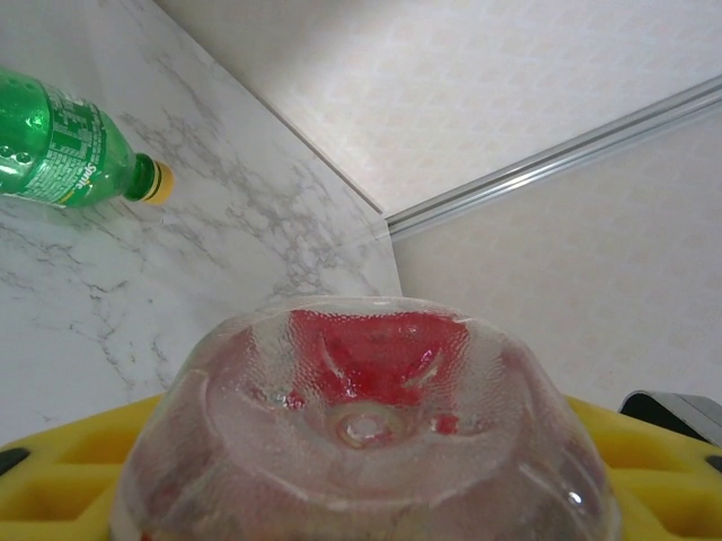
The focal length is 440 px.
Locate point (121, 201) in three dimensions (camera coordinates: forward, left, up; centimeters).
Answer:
(31.1, 16.9, 4.8)

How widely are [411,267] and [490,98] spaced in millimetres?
350

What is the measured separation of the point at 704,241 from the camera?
25.21 inches

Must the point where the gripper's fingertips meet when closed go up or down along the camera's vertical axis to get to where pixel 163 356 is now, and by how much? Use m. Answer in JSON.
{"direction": "down", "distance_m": 0.030}

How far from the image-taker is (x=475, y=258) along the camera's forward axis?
2.659ft

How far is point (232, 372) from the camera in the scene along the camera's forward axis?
0.237 ft

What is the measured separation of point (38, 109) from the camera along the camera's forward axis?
0.210 m

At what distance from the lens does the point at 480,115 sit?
662 mm

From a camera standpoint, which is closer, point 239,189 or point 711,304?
point 239,189

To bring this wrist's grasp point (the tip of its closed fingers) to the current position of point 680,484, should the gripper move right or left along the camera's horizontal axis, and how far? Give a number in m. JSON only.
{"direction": "right", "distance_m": 0.042}

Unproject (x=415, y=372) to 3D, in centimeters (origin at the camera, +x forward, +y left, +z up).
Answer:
(7.6, -1.0, -1.8)

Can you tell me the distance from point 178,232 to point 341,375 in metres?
0.313

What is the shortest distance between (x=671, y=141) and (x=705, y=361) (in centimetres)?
35.0

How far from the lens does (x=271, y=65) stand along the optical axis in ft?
1.728

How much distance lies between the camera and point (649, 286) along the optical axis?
2.158ft

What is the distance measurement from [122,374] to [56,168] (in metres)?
0.125

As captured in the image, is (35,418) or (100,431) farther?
(35,418)

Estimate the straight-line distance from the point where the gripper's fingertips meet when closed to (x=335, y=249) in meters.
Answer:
0.515

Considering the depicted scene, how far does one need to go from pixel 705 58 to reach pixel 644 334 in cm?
40.5

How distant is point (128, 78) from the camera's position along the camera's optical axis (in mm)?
359

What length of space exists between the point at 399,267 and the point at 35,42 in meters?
0.676

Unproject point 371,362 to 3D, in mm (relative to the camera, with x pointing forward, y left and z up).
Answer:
(77, -2, -16)

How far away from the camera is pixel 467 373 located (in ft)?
0.248

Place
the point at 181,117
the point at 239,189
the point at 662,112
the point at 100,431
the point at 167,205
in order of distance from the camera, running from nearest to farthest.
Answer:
1. the point at 100,431
2. the point at 167,205
3. the point at 181,117
4. the point at 239,189
5. the point at 662,112

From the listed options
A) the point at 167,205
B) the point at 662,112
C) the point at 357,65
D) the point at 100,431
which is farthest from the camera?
the point at 662,112

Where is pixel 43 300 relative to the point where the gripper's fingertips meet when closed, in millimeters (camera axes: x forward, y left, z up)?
(145, 175, 12)

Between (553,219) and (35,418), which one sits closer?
(35,418)
